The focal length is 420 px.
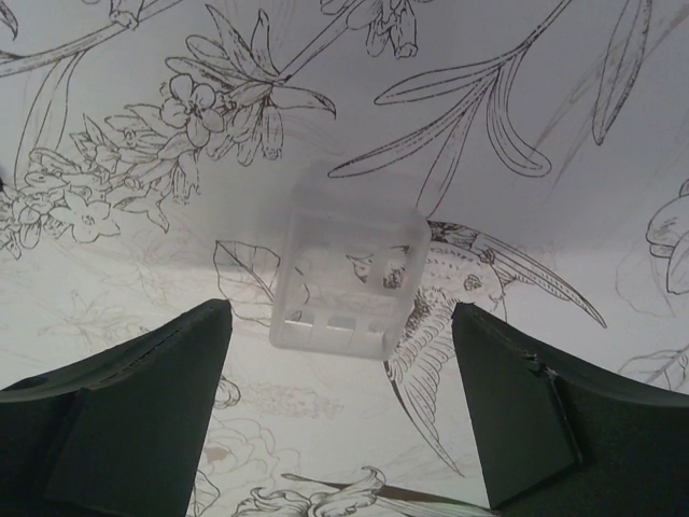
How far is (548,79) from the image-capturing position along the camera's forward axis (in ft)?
0.465

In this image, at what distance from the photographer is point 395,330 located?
184mm

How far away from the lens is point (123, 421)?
0.080 meters

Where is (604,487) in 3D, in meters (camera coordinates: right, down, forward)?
(0.041, 0.036, 0.066)

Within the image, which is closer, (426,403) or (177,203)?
(177,203)

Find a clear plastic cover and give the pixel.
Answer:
[345,264]

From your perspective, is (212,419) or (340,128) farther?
(212,419)

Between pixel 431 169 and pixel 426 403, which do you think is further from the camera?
pixel 426 403

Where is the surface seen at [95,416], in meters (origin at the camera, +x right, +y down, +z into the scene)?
(-0.043, 0.026, 0.071)

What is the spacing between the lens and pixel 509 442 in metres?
0.102

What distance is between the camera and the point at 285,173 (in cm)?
15.0

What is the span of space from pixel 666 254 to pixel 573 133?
74mm

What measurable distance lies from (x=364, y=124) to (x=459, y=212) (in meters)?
0.049

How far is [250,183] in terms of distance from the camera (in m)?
0.150

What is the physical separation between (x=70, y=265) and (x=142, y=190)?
0.144 ft

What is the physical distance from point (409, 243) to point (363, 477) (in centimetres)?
13.9

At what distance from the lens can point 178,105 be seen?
0.449 feet

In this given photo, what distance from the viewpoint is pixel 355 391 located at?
0.653ft
